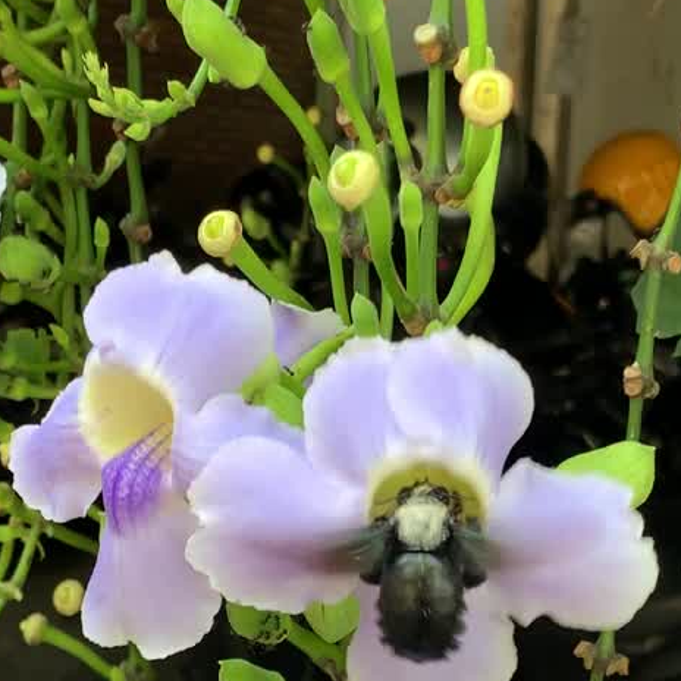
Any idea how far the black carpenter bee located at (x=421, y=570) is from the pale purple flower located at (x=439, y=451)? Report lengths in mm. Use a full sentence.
In the real scene, the black carpenter bee located at (x=421, y=570) and the pale purple flower located at (x=439, y=451) are separated by 17 mm, point to point.

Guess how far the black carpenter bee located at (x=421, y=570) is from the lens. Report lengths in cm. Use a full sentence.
The estimated depth of the black carpenter bee located at (x=421, y=570) from the camera is 30.7 cm.

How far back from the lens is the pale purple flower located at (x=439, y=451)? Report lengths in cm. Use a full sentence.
The pale purple flower located at (x=439, y=451) has a depth from the camera of 31.0 cm.

